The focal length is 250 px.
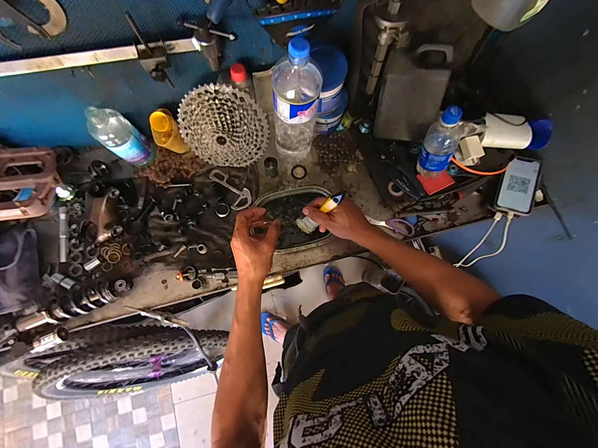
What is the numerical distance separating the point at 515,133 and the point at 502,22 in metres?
0.452

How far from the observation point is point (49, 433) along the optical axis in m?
1.219

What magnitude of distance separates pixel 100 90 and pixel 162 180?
20.2 centimetres

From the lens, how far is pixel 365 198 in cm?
65.3

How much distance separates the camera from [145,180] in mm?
627

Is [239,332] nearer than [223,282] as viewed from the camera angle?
Yes

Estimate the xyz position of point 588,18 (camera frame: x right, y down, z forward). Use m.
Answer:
(0.564, -0.400, 0.497)

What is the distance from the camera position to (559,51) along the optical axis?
58.7 centimetres

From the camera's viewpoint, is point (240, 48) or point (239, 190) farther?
point (239, 190)

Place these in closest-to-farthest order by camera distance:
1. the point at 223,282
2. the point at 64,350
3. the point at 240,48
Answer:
the point at 240,48 < the point at 223,282 < the point at 64,350

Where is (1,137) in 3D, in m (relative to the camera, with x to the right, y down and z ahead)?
(-0.620, -0.180, 0.531)

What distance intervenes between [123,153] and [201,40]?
0.312 meters

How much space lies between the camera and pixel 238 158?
624 mm

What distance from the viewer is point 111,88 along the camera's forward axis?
0.504 metres

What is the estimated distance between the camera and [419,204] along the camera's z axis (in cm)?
64.3

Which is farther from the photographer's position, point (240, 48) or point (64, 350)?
point (64, 350)

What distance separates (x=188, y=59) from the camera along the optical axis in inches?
19.06

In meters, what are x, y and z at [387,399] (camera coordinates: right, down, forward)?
(0.086, 0.170, 0.247)

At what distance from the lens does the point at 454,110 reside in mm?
459

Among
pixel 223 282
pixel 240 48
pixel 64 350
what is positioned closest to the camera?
pixel 240 48

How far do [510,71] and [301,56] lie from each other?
0.637m

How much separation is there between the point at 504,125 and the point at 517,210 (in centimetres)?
20.3

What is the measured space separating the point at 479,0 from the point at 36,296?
87.6cm
